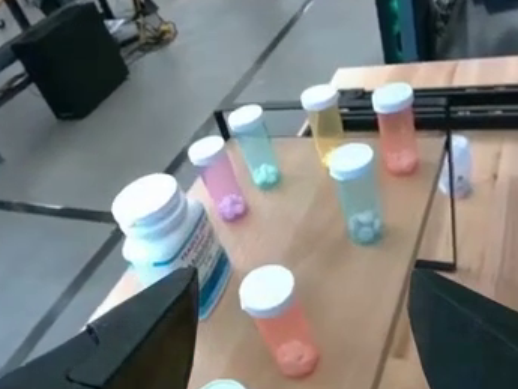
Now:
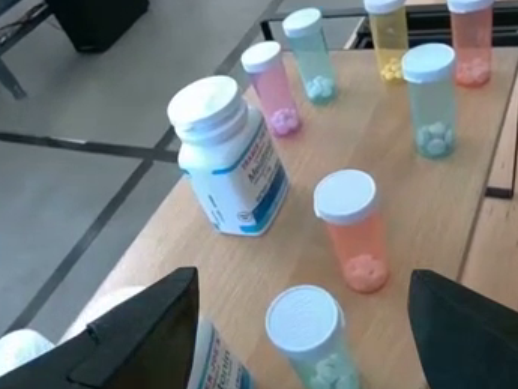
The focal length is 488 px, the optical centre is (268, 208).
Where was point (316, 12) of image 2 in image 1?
[257, 109]
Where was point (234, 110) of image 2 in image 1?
[174, 207]
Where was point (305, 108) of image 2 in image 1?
[252, 194]
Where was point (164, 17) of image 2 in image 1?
[143, 85]
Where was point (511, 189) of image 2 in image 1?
[453, 264]
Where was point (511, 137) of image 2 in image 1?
[454, 212]
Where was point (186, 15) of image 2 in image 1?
[165, 84]
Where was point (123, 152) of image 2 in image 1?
[99, 217]
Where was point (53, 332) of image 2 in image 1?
out of view
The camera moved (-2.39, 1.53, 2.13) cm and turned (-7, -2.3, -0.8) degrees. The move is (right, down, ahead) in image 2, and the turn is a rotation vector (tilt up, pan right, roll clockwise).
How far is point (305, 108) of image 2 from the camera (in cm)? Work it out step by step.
Same point in image 1: (252, 194)
Lens distortion: small
Without the rotation = (252, 194) rotated by (7, 2.3, 0.8) degrees = (272, 134)
Parallax in x = 272 − 305 = -33 px
Pixels from centre = 272 − 268 = 4 px
Depth = (focal length × move right − pixels from centre × move ahead) ÷ parallax = (488 × (-2.39) − 4 × 2.13) ÷ (-33) = (-1166.32 − 8.52) ÷ (-33) = -1174.84 ÷ (-33) = 35.6 cm
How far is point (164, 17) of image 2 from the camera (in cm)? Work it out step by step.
Same point in image 1: (143, 85)
Lens distortion: small
Without the rotation = (143, 85) rotated by (7, 2.3, 0.8) degrees = (161, 19)
Parallax in x = 161 − 164 = -3 px, too small to triangulate
Depth by eye ≈ 319.0 cm
